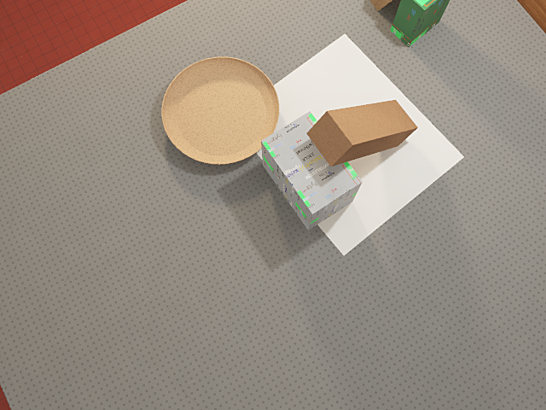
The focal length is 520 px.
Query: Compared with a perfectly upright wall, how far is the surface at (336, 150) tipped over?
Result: 40 deg
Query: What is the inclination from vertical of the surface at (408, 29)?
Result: 0 deg
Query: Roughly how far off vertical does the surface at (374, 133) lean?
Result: 49 deg
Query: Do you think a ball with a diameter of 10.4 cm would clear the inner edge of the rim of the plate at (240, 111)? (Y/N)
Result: Y
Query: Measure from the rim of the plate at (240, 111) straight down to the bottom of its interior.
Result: 2.0 cm
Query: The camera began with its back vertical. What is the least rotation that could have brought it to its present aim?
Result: 74 deg
